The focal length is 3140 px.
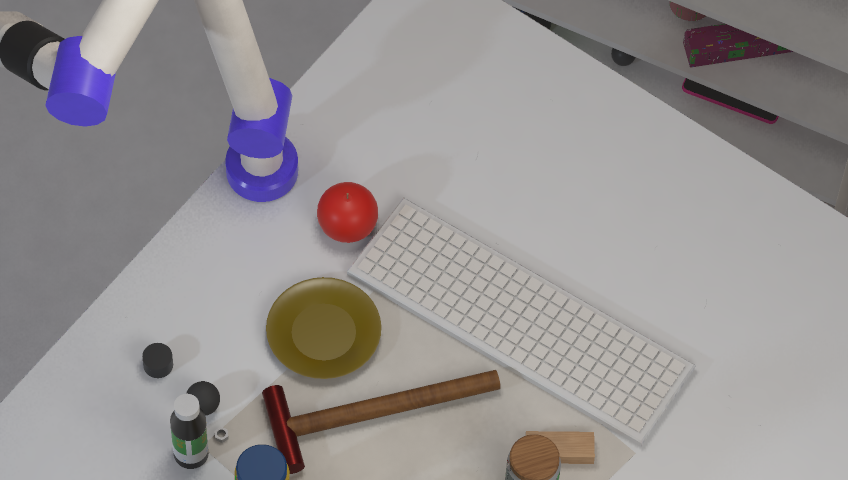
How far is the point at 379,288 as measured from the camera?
3.94m

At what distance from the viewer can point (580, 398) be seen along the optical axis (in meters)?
3.87

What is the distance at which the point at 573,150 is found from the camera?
13.340 ft

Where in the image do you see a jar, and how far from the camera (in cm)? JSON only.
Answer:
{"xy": [533, 459], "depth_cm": 372.7}

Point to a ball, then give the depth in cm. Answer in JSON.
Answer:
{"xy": [205, 396], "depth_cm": 383.1}

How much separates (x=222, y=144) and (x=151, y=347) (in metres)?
1.30

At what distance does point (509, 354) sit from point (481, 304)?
0.08 metres

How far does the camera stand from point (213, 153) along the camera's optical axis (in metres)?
5.14

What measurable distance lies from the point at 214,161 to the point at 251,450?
1.50m

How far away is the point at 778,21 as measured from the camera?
4630mm

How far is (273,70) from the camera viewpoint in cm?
522.4

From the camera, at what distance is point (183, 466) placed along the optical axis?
3.83 metres

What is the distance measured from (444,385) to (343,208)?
0.860 feet

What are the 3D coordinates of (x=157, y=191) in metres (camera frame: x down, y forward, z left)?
(-0.079, 5.103, 0.433)

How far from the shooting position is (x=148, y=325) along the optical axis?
392.5 cm

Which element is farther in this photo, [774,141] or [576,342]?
[774,141]

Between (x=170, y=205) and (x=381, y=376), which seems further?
(x=170, y=205)

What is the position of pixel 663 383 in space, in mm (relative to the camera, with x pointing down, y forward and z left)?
(177, 3884, -296)

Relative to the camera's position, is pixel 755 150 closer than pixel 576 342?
No
